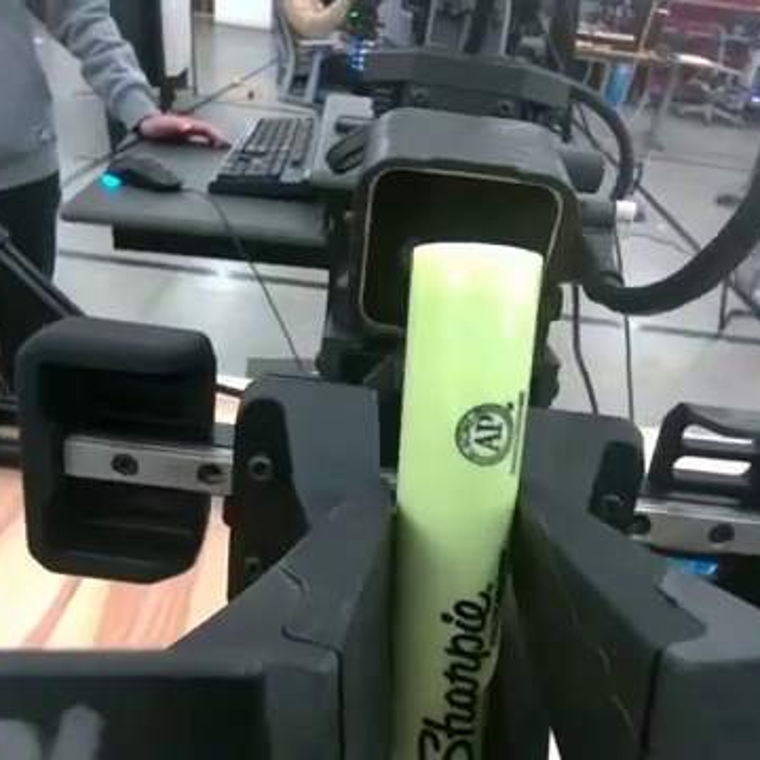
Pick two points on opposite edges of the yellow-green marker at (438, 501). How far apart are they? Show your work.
Real size ~ 1.6 cm
Edge pixels: (397, 498), (513, 507)
Size in the image = sqrt((513 - 397)**2 + (507 - 498)**2) = 116 px
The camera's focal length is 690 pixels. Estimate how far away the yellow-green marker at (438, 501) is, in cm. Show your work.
Distance = focal length * real size / size in the image = 690 * 1.6 / 116 = 9.5 cm
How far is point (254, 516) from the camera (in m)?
0.146
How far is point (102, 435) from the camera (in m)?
0.162
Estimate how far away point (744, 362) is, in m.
2.867
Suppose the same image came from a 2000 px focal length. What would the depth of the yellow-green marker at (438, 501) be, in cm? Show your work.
Distance = focal length * real size / size in the image = 2000 * 1.6 / 116 = 27.6 cm
